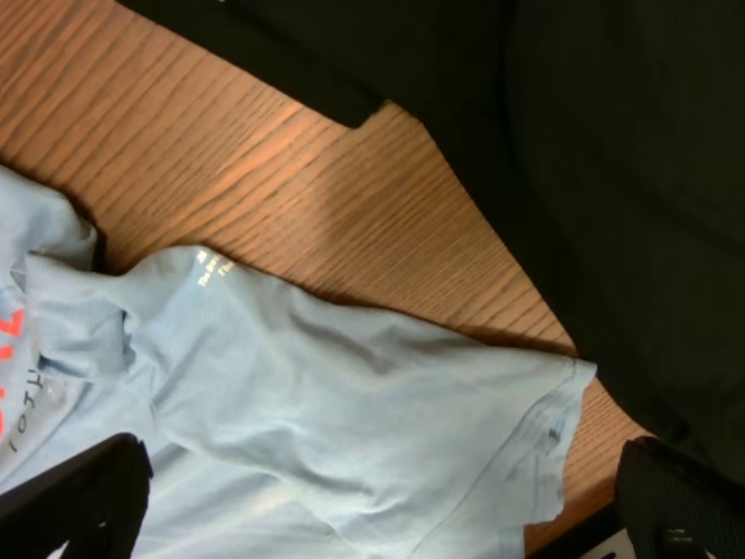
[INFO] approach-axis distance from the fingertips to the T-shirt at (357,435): 20.4 centimetres
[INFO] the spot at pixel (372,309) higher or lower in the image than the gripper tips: higher
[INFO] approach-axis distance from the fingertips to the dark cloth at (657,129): 24.2 centimetres
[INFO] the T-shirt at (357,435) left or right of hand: left
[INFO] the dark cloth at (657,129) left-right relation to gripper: right
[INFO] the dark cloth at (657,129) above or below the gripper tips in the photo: above
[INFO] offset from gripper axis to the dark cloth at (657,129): 16.5 centimetres to the right and 2.7 centimetres up
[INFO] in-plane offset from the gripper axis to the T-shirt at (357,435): 1.8 centimetres to the left and 17.6 centimetres down
